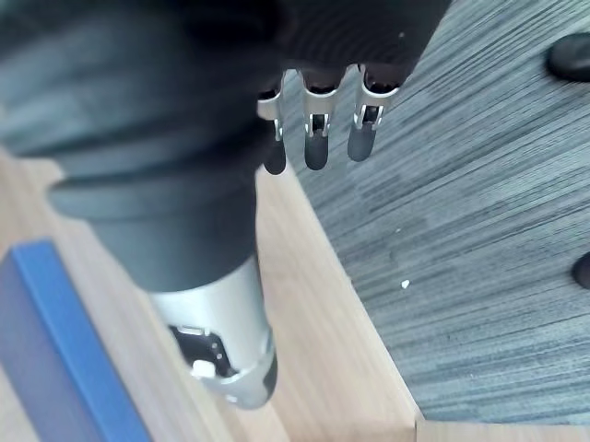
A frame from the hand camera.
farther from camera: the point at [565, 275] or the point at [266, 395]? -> The point at [565, 275] lies farther out.
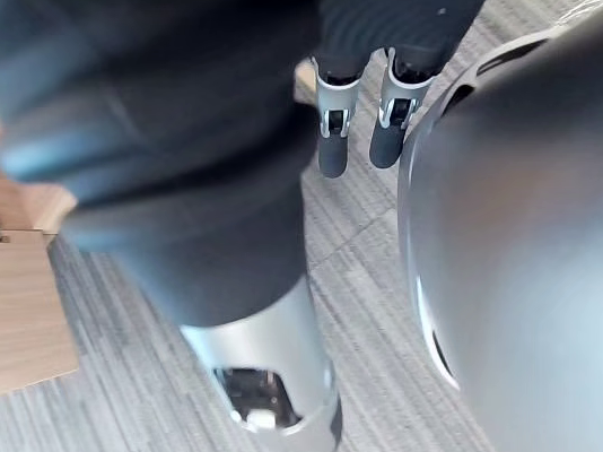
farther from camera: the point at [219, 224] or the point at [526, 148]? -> The point at [526, 148] lies farther out.
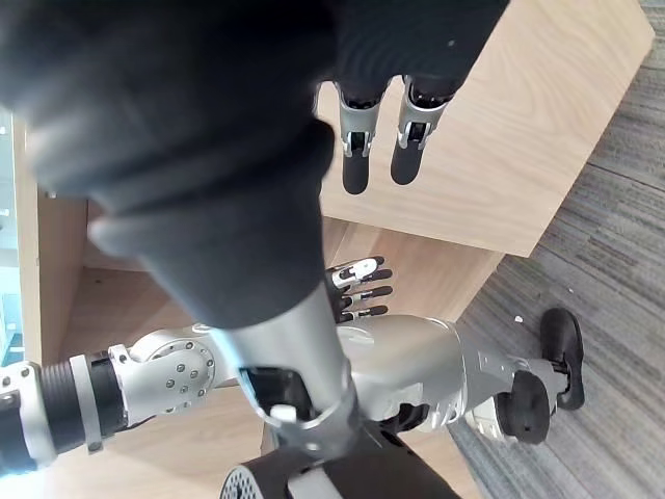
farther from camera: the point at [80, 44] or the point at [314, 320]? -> The point at [314, 320] lies farther out.
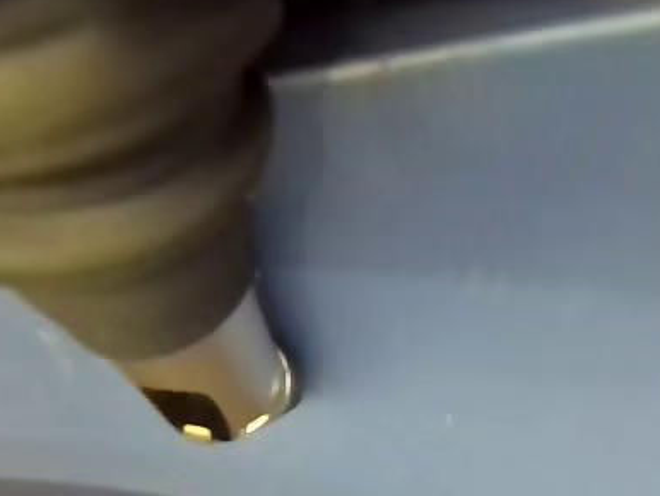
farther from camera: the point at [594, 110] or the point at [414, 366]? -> The point at [414, 366] lies farther out.
